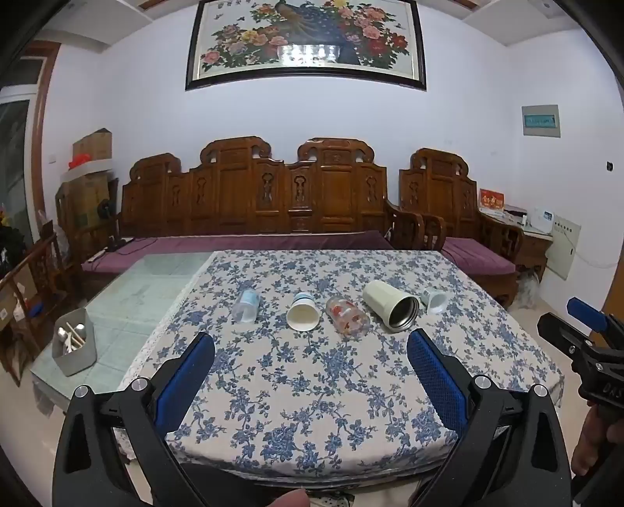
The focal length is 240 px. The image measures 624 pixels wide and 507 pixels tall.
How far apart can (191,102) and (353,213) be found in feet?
4.899

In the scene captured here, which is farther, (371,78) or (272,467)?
(371,78)

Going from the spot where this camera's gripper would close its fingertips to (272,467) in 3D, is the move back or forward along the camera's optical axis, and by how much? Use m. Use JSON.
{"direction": "forward", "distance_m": 0.111}

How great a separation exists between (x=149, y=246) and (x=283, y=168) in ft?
3.503

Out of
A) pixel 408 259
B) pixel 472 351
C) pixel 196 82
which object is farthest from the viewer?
pixel 196 82

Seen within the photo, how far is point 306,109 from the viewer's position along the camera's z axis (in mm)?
1393

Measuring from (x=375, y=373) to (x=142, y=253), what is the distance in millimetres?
1478

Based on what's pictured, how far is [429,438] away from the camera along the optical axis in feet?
0.869

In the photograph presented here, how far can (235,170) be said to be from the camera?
4.946ft

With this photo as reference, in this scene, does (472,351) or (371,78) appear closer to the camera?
(472,351)

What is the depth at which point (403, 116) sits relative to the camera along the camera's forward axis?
1401 mm

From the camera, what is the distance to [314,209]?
1571 millimetres

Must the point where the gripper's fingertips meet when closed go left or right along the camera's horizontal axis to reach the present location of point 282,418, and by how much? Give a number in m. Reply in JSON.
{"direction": "left", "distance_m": 0.045}

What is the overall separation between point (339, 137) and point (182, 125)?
46.46 inches

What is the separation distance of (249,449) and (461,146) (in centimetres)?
212.5

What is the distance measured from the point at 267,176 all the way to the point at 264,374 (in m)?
1.395

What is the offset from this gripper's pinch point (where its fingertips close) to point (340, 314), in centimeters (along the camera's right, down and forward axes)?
(6.1, 6.9, 36.5)

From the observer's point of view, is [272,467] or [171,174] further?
[171,174]

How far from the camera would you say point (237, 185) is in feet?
5.020

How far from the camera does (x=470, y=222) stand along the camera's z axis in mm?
1562

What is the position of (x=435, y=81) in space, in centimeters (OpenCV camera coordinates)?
(95.9, -142.7, 126.4)

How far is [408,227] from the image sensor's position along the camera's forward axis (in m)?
1.166

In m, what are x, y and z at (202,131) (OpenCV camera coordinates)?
(-0.794, -0.973, 1.423)

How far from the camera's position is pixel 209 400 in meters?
0.336

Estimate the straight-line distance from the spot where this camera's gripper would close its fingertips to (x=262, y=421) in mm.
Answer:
286

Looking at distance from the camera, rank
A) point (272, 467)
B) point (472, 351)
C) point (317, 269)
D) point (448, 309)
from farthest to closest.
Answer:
point (317, 269) > point (448, 309) > point (472, 351) > point (272, 467)

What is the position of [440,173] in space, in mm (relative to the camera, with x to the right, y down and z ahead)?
(959, -682, 1514)
